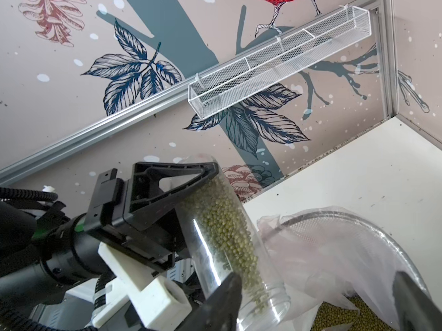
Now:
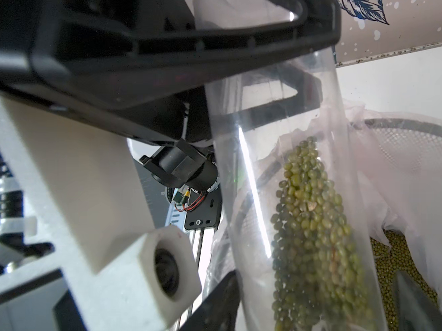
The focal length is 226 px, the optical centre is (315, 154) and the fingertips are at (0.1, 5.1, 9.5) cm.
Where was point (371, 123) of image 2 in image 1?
[287, 223]
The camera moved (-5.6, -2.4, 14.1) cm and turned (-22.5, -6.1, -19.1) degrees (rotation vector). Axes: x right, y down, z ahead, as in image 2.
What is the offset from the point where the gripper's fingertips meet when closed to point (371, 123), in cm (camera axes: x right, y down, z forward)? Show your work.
In image 1: (287, 223)
Lens distortion: small
Corrected for the turn = (287, 223) rotated by (22.5, 6.1, 19.1) degrees = (306, 125)
Parallax in x = 306 - 371 = -65 px
Pixels from centre = 306 - 315 = -9 px
Depth = (focal length * move right - pixels from centre * move ahead) / parallax = (226 * (-5.6) - (-9) * 14.1) / (-65) = (-1265.6 - (-126.9)) / (-65) = -1138.7 / (-65) = 17.5 cm
Right of the camera: about 4.3 cm
Down from the camera: about -2.2 cm
Offset = (right, down, depth) - fingertips = (4.3, -2.2, 17.5) - (0.1, 5.1, 9.5) = (4.2, -7.3, 8.0) cm
If I closed now, would that point be between the fingertips? no
